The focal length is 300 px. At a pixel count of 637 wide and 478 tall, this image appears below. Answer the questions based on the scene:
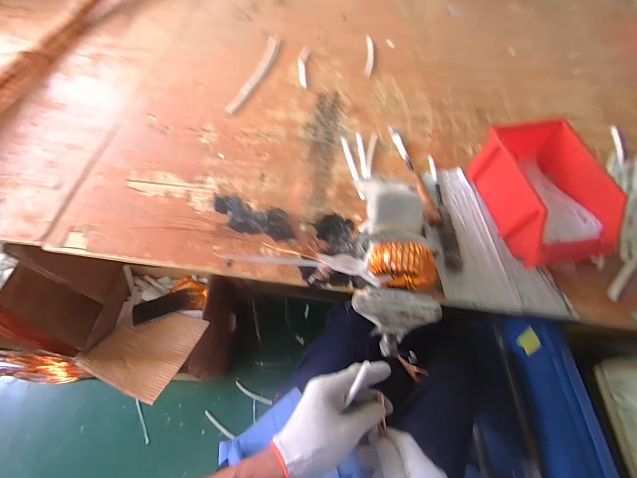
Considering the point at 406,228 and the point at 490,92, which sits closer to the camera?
the point at 406,228

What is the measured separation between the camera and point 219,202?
58.4 cm

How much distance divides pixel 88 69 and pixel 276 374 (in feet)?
3.65

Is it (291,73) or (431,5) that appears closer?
(291,73)

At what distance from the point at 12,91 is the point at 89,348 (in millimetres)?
694

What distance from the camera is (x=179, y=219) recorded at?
56.9cm

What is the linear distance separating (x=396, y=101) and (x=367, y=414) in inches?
27.17

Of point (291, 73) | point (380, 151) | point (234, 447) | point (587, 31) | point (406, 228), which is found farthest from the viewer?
point (587, 31)

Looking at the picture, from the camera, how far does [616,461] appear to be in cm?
46.6

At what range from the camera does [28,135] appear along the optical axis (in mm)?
670

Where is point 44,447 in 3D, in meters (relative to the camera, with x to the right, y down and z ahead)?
(-0.937, 0.711, 1.010)

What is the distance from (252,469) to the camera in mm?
315

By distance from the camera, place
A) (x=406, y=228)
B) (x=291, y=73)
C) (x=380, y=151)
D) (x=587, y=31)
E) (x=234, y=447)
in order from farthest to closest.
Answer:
(x=587, y=31) > (x=291, y=73) > (x=380, y=151) > (x=234, y=447) > (x=406, y=228)

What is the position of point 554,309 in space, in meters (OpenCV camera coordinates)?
(0.387, 0.116, 0.485)

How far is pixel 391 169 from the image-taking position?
2.077 feet

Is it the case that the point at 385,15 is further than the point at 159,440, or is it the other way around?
the point at 159,440

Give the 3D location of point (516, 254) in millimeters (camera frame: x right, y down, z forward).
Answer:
(347, 28, 519)

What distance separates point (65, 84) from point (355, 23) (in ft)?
2.65

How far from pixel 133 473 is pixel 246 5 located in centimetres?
156.4

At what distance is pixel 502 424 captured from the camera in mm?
697

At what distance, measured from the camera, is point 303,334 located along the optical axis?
117.5 centimetres

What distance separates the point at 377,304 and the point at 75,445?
50.50 inches

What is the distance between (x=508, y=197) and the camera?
0.51 m
